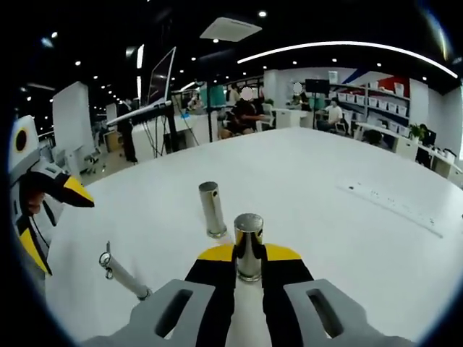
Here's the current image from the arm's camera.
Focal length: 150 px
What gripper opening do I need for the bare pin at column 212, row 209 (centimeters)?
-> 2.0 cm
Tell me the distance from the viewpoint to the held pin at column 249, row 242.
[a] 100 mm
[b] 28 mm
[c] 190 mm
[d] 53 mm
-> a
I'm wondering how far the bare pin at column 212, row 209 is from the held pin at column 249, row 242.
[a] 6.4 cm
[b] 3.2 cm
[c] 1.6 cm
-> a
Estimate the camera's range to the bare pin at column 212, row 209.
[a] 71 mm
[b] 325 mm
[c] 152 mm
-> c
